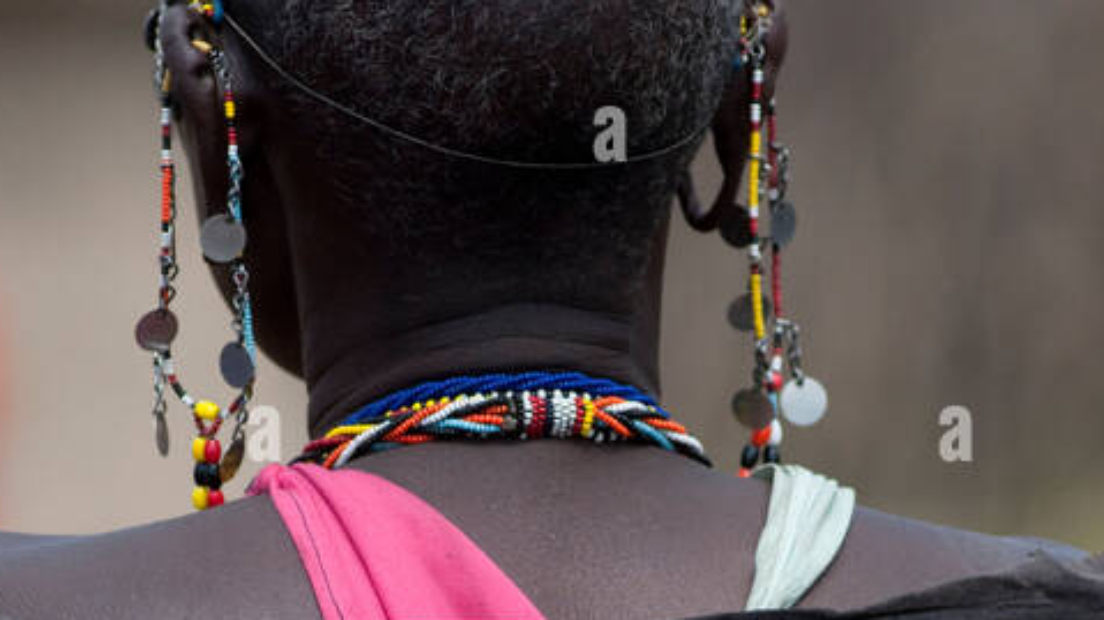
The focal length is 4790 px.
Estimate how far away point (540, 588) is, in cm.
132.8
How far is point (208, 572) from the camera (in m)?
1.332
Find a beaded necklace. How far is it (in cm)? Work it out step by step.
Location: (508, 416)
Opposite edges: (305, 443), (671, 413)
Size in the image = √((671 − 305)² + (443 − 413)²) = 367 px
True size ≈ 10.4 cm
Depth = focal length × true size / size in the image = 4790 × 10.4 / 367 = 135.7 cm
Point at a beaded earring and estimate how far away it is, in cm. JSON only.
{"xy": [224, 224], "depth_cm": 138.1}
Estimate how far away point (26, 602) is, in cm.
133.2
